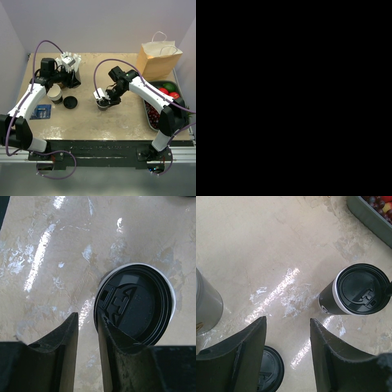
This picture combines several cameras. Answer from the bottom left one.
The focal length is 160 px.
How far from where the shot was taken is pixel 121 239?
0.266m

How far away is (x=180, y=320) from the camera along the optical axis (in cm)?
30.8

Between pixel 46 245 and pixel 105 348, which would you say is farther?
pixel 46 245

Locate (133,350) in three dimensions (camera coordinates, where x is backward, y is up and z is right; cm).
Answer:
(-4.0, -1.4, 0.9)

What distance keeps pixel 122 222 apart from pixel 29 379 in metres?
0.266

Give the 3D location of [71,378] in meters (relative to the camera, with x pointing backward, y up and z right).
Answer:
(-0.099, -0.053, -0.017)

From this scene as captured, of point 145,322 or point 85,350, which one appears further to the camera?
point 85,350

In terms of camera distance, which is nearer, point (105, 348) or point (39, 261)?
point (105, 348)

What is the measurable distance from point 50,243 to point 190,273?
247 mm

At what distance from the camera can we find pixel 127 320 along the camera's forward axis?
0.173 meters

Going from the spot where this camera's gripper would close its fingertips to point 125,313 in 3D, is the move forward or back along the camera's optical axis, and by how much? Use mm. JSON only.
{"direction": "forward", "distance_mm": 22}

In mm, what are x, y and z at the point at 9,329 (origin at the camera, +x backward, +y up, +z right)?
(-282, -64, -161)

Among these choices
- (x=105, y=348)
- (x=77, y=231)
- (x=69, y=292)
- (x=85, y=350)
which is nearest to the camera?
(x=105, y=348)

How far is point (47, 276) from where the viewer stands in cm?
26.8

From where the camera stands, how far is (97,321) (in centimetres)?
14.9

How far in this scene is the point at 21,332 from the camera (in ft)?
0.935

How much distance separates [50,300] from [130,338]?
0.217 m

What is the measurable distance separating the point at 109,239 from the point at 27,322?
8.03 inches

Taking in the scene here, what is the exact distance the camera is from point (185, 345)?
3.4 centimetres

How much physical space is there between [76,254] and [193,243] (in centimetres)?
19.8

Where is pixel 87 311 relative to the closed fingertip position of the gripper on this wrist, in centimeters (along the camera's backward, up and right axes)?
(-13.9, -1.1, -0.9)

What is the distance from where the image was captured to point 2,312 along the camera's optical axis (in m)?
0.274

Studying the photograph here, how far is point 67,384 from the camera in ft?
0.264

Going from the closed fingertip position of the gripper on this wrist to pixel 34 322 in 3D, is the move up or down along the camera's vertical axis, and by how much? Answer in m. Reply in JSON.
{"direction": "down", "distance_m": 0.032}

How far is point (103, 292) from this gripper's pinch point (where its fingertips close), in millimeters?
29

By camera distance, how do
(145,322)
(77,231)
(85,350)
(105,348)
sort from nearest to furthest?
(105,348) < (145,322) < (77,231) < (85,350)

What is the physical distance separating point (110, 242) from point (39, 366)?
0.808 feet
